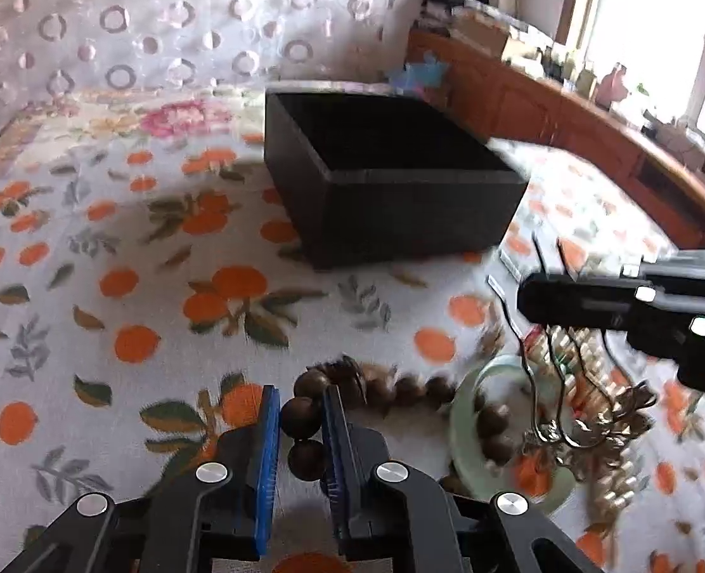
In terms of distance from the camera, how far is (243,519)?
64mm

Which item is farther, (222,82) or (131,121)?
(222,82)

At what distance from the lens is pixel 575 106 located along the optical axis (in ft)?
3.95

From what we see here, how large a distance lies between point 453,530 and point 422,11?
8.150ft

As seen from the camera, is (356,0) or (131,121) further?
(356,0)

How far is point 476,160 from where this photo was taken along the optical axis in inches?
9.57

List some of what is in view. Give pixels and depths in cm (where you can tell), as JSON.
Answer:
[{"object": "bangle", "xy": [467, 415]}, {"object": "beads", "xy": [389, 391], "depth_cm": 15.2}]

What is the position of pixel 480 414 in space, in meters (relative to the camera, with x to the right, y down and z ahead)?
(0.053, 0.051, 0.146)

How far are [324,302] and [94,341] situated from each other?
111 millimetres

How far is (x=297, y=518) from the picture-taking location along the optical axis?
0.12 metres

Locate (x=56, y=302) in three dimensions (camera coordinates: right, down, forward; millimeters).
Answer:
(-147, 7, 154)

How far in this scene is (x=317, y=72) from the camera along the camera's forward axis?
1.93 m

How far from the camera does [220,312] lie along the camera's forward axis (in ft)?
0.56

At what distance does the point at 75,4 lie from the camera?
3.663ft

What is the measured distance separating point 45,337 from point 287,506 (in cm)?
13.4

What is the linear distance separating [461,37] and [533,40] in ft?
1.29

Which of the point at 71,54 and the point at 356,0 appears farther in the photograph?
the point at 356,0

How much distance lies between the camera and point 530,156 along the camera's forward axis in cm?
40.1
